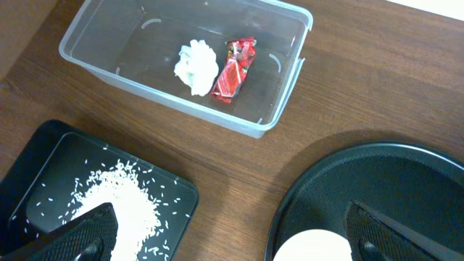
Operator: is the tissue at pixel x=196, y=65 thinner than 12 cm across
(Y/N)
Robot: Y
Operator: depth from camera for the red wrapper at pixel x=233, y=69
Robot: 37.2 cm
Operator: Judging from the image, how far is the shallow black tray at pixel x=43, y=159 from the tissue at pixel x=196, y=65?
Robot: 28.6 cm
